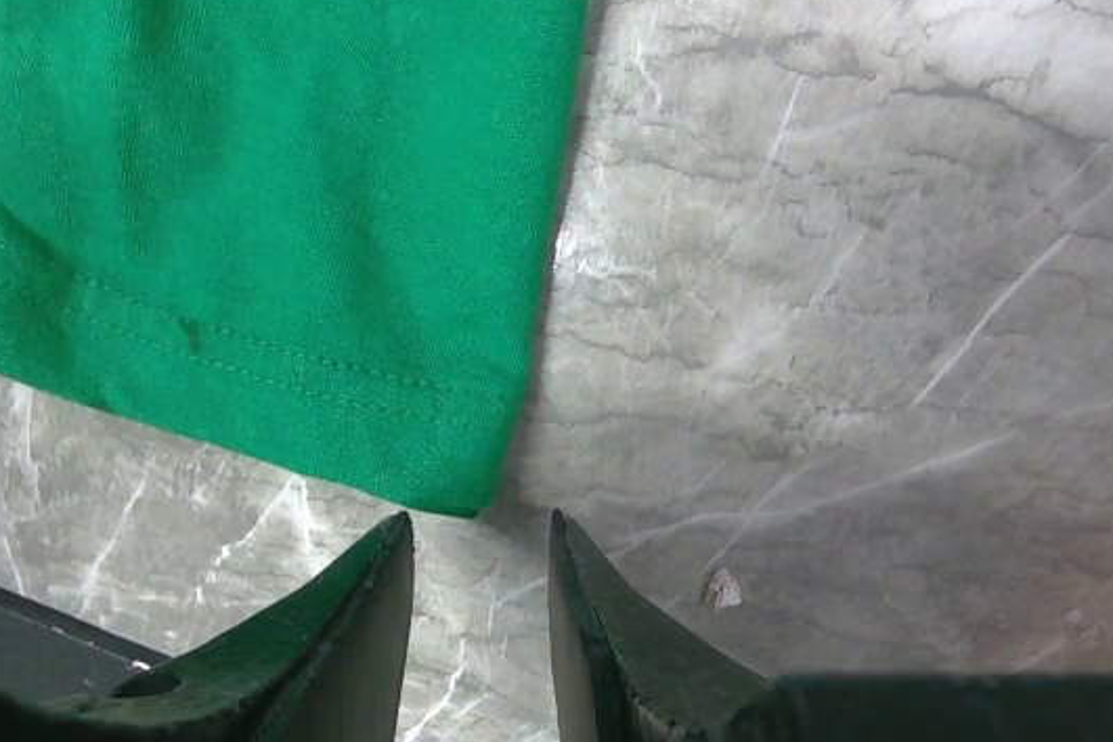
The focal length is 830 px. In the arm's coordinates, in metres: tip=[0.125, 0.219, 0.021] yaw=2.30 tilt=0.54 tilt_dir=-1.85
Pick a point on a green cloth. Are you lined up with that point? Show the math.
Green cloth: at (223, 187)
Spot straight below the gripper: (501, 504)
Error right in the picture ≈ -0.047 m
Error up in the picture ≈ 0.059 m
Picture right, in the arm's axes = (cos(yaw), sin(yaw)) = (cos(2.30), sin(2.30)) = (-0.666, 0.746)
Picture up, in the arm's axes = (-sin(yaw), cos(yaw)) = (-0.746, -0.666)
Move = error right × picture right + error up × picture up = -0.047 × (-0.666, 0.746) + 0.059 × (-0.746, -0.666) = (-0.013, -0.074) m
Goal = tip + move = (0.125, 0.219) + (-0.013, -0.074) = (0.112, 0.145) m
Length of the move = √((-0.013)² + (-0.074)²) = 0.075 m
Lined up (within 0.02 m)? 0.075 ≥ 0.02, so no
